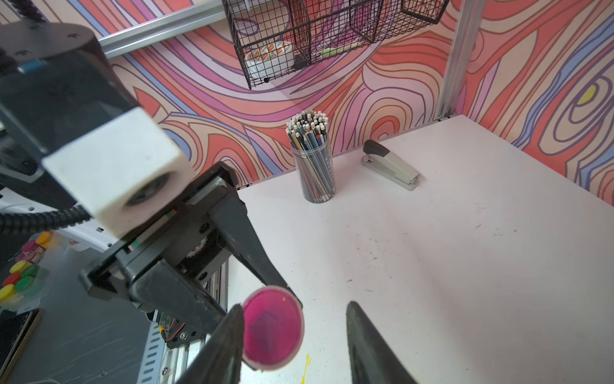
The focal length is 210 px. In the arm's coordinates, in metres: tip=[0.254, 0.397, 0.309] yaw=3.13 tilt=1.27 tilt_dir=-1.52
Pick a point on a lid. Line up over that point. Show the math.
Lid: pixel (271, 308)
Where the gripper would land: (301, 322)
Gap right in the image ≈ -0.014 m
Gap up in the image ≈ 0.005 m
Image right, in the arm's axes = (cos(yaw), sin(yaw)) = (cos(3.13), sin(3.13)) = (-1.000, 0.012)
Image up, in the arm's axes = (-sin(yaw), cos(yaw)) = (-0.012, -1.000)
Move = gap right · image right + gap up · image up = -0.014 · (-1.000, 0.012) + 0.005 · (-0.012, -1.000) = (0.014, -0.005) m
Target = tip + move = (0.254, 0.397) + (0.014, -0.005) = (0.268, 0.392) m
Distance to move = √(0.014² + (-0.005)²) = 0.015 m
Lined up before the move (within 0.02 m)? 0.015 < 0.02, so yes
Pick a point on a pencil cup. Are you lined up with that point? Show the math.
Pencil cup: pixel (312, 162)
Where the gripper would land: (301, 322)
Gap right in the image ≈ -0.002 m
Gap up in the image ≈ 0.330 m
Image right, in the arm's axes = (cos(yaw), sin(yaw)) = (cos(3.13), sin(3.13)) = (-1.000, 0.012)
Image up, in the arm's axes = (-sin(yaw), cos(yaw)) = (-0.012, -1.000)
Move = gap right · image right + gap up · image up = -0.002 · (-1.000, 0.012) + 0.330 · (-0.012, -1.000) = (-0.002, -0.330) m
Target = tip + move = (0.254, 0.397) + (-0.002, -0.330) = (0.252, 0.067) m
Distance to move = √((-0.002)² + (-0.330)²) = 0.330 m
Lined up (within 0.02 m)? 0.330 ≥ 0.02, so no
